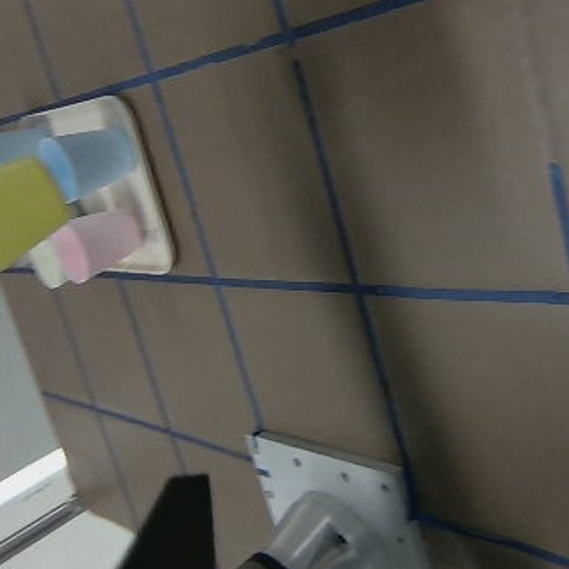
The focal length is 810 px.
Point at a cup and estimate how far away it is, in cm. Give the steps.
Location: (89, 160)
Opposite edges: (76, 133), (102, 185)
Size in the image = √((102 − 76)² + (185 − 133)²) = 58 px
Actual size ≈ 6.4 cm
Depth = focal length × actual size / size in the image = 810 × 6.4 / 58 = 89.4 cm
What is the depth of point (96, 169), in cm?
90.6
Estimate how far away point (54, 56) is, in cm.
100.6
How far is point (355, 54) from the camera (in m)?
0.653
